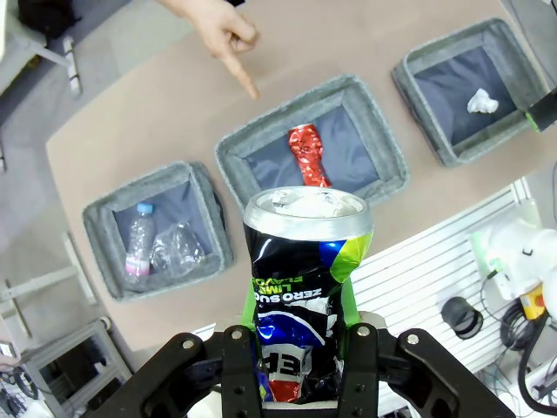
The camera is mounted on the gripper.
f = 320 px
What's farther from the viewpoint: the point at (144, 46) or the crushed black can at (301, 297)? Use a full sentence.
When the point at (144, 46) and the crushed black can at (301, 297) are compared by camera distance, the farther is the point at (144, 46).
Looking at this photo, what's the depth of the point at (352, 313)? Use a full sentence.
Relative to the camera, the point at (352, 313) sits at a depth of 11.4 centimeters.
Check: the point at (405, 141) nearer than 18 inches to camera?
No
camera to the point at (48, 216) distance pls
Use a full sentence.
The point at (48, 216) lies at roughly 169.0 centimeters from the camera.
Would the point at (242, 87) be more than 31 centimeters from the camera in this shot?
Yes
